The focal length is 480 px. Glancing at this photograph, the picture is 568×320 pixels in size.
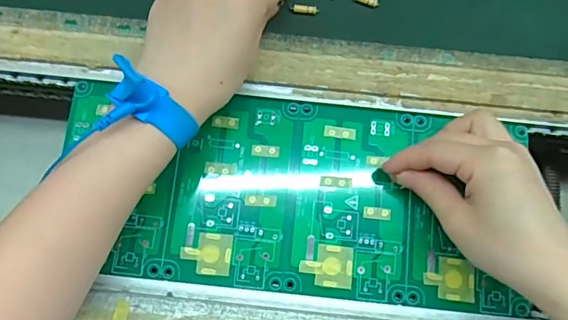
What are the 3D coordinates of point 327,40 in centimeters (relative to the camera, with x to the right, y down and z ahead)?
(3.2, -8.9, 35.9)

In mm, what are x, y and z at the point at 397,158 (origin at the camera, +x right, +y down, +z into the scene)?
(76, -1, 325)

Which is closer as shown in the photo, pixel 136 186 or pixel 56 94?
pixel 136 186

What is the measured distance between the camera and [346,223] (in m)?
0.344

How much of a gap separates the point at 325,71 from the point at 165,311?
0.201 metres

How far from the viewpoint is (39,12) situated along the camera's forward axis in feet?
1.158

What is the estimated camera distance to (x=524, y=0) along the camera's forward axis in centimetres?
36.9

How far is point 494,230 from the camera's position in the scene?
281mm

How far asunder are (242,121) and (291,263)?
108mm

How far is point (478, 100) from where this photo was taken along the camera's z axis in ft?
1.165

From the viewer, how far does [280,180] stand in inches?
13.74

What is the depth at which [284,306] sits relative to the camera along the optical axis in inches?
12.71

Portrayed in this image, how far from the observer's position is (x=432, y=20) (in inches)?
14.38

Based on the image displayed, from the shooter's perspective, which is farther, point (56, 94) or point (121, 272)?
point (56, 94)

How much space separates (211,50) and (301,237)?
14.2cm

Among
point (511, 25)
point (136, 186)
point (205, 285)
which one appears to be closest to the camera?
point (136, 186)

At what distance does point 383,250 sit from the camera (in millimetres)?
341

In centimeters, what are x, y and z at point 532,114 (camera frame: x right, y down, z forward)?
(18.2, -3.3, 35.8)

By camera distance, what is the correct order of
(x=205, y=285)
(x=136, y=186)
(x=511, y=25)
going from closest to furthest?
(x=136, y=186) < (x=205, y=285) < (x=511, y=25)

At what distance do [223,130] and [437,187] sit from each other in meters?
0.154

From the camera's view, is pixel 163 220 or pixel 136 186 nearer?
pixel 136 186

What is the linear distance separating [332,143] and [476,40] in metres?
0.132

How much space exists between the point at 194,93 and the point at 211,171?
0.074 meters
